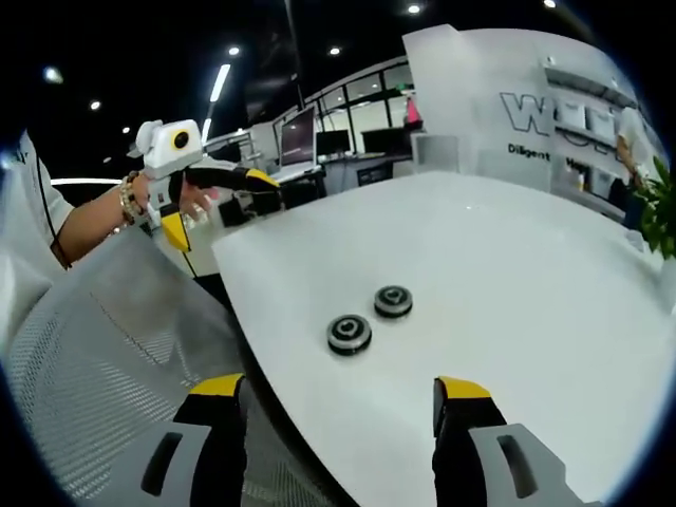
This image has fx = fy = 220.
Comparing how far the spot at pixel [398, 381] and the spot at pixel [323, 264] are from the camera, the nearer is the spot at pixel [398, 381].
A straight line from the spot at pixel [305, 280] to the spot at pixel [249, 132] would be 571 cm long.
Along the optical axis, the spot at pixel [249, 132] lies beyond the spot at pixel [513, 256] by 408 cm.
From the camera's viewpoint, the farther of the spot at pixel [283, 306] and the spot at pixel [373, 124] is the spot at pixel [373, 124].
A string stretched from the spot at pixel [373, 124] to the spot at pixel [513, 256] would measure 409 cm.
